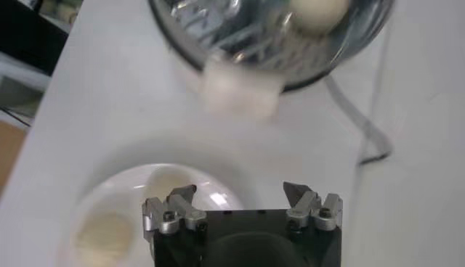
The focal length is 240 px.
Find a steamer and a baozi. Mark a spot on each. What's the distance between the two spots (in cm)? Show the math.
Steamer: pixel (182, 36), depth: about 29.6 cm
Baozi: pixel (316, 11), depth: about 29.4 cm
Offset in the image plane: about 16.9 cm
Depth offset = 29.6 - 29.4 = 0.2 cm
Straight-line distance = sqrt(offset in the image plane^2 + depth offset^2) = sqrt(16.9^2 + 0.2^2) = 16.9 cm
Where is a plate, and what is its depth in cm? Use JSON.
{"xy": [116, 189], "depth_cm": 38.6}
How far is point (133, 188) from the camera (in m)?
0.39
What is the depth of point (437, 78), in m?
0.52
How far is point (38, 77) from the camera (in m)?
0.87
